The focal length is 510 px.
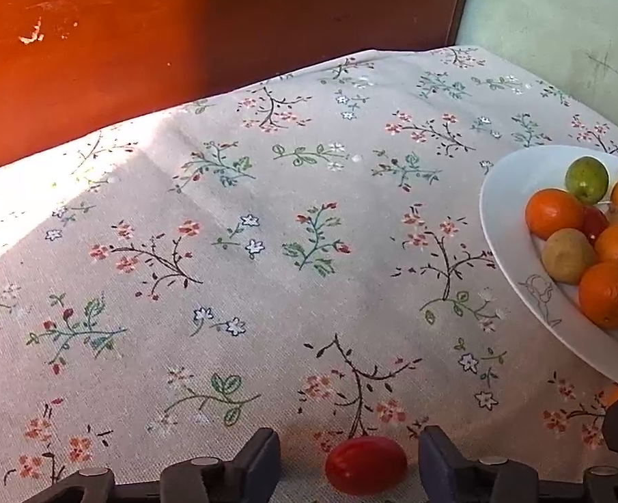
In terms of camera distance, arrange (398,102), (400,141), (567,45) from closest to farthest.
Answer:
(400,141) → (398,102) → (567,45)

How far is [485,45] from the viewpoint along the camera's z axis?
1.493 ft

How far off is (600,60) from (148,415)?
420 mm

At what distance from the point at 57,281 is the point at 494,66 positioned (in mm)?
391

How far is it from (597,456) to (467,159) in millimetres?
203

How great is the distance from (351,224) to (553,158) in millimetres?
150

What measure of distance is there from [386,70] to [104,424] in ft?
1.090

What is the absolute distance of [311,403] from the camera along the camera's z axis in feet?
0.592

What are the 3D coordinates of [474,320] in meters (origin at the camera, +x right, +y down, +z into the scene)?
(0.073, 0.030, 0.216)

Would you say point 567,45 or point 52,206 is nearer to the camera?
point 52,206

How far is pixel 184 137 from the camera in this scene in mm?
302

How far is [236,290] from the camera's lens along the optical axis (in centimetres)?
21.8

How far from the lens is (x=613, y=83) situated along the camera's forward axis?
35.8 centimetres

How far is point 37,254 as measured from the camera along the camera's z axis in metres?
0.225

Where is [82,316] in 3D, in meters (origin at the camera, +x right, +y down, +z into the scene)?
(-0.097, 0.025, 0.201)

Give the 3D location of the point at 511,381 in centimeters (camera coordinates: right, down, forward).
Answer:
(8.3, 5.2, 19.3)

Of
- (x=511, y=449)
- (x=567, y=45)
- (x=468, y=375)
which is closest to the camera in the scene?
(x=511, y=449)

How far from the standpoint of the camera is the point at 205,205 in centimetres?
25.9

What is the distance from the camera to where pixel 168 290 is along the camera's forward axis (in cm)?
21.4

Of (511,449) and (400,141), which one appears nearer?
(511,449)

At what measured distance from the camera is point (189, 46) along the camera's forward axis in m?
0.325

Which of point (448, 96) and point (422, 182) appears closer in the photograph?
point (422, 182)

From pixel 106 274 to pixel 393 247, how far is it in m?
0.137
